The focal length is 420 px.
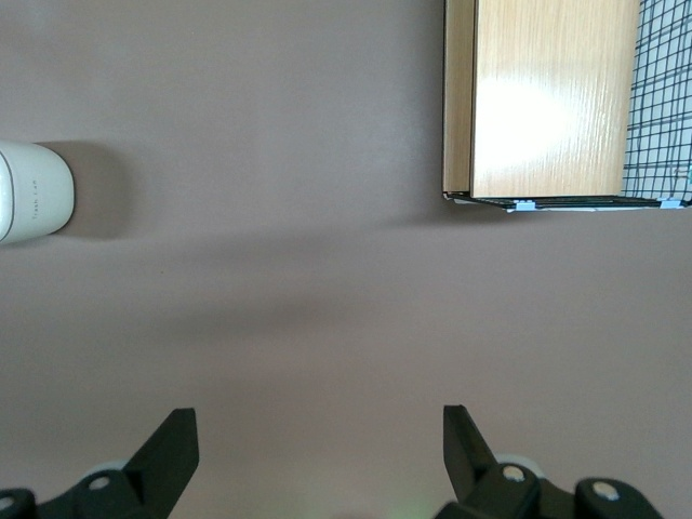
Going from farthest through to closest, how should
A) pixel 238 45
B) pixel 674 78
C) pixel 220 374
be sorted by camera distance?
pixel 220 374, pixel 238 45, pixel 674 78

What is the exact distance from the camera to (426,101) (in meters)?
0.564

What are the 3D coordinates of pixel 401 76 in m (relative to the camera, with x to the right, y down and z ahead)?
(0.068, -0.248, 0.559)

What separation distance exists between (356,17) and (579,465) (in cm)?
75.6

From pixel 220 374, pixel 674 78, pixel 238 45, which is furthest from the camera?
pixel 220 374

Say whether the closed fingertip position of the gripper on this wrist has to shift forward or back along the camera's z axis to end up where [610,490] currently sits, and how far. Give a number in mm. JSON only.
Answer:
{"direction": "back", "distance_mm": 68}

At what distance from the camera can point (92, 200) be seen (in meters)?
0.594

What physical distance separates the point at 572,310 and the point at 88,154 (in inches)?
29.02

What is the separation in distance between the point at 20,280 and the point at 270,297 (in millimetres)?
378

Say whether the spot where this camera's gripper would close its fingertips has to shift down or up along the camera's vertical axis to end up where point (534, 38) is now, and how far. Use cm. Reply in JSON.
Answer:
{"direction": "up", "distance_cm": 27.0}

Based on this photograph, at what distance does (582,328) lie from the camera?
0.623 m

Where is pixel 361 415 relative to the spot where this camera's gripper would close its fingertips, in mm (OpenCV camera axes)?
(27, 191, 498)

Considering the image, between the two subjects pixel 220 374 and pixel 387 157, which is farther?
pixel 220 374

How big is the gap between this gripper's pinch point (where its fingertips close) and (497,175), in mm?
345

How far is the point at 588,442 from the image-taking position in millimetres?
660

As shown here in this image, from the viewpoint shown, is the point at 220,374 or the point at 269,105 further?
the point at 220,374

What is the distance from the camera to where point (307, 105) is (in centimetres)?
56.7

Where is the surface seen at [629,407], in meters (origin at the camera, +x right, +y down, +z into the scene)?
(0.438, 0.231, 0.647)

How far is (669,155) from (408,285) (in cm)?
34.2

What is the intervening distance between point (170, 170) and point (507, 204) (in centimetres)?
46.0

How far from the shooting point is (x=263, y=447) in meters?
0.664

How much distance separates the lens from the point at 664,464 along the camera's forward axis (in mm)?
666

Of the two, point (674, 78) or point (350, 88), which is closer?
point (674, 78)

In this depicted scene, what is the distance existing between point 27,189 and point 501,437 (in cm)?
74.4

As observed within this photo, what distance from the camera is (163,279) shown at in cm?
61.5

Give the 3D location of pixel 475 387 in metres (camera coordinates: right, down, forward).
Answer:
(0.192, 0.197, 0.642)

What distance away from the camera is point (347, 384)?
2.109ft
